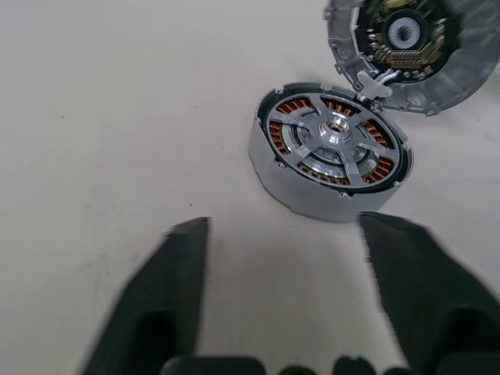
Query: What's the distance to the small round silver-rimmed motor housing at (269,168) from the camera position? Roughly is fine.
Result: 16 cm
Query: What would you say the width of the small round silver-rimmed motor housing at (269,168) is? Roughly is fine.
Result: 9 cm
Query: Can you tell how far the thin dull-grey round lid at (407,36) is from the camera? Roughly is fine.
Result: 16 cm
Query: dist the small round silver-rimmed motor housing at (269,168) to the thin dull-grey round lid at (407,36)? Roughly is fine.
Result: 10 cm
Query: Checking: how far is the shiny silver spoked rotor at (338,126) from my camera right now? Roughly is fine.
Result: 17 cm
